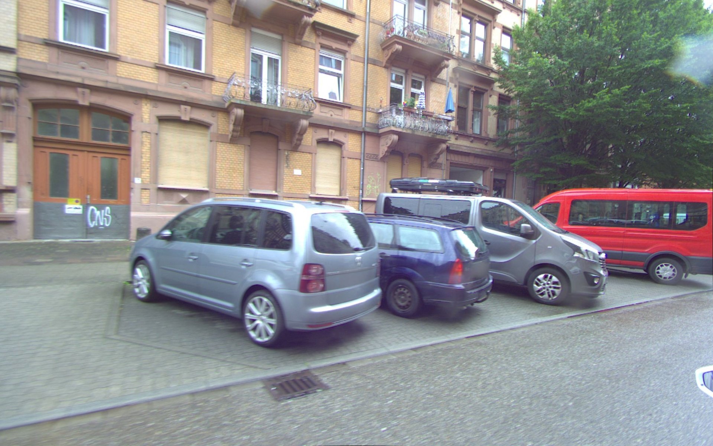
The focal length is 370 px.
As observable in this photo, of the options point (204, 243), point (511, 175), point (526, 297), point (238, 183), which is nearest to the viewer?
point (204, 243)

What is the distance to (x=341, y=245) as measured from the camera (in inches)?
185

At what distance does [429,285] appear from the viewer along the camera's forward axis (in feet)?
17.6

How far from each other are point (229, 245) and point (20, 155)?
32.5 feet

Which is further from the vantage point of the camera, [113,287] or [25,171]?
[25,171]

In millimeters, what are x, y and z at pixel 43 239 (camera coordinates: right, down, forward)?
(-8847, 377, 10234)

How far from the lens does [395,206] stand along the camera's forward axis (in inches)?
343

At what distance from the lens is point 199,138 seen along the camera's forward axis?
12.7m

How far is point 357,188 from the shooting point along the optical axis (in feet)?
51.9

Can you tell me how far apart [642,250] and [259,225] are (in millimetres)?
10594

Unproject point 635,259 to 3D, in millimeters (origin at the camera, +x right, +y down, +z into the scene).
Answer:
(7612, 886, 10081)

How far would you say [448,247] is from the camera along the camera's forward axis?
530 cm

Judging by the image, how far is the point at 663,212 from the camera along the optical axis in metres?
9.73

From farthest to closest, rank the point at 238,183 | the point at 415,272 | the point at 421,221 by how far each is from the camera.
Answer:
the point at 238,183
the point at 421,221
the point at 415,272

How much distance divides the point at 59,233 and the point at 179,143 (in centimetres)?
436

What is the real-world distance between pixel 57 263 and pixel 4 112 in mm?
5469

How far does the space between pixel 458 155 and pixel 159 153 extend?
13552 mm

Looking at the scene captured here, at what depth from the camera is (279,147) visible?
1395cm

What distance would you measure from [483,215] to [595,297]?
2.71 meters

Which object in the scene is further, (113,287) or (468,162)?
(468,162)

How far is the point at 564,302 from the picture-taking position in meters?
6.81

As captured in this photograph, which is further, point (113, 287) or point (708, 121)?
point (708, 121)

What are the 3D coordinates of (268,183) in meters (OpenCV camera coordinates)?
(-3.50, -1.57, 14.04)
